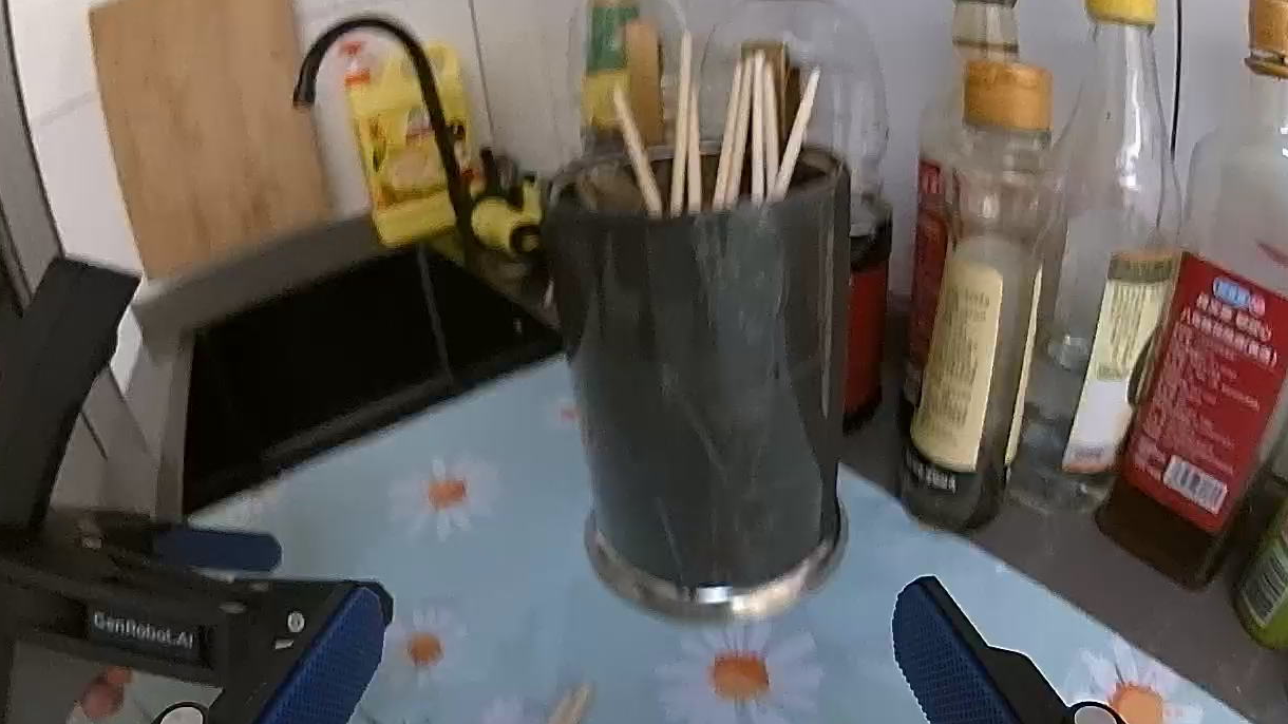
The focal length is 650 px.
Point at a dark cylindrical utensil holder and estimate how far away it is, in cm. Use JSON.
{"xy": [704, 329], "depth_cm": 18.7}
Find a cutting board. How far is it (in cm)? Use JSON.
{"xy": [218, 163], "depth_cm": 61.6}
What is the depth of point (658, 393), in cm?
20.3
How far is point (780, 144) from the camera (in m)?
0.240
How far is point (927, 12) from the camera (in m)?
0.277
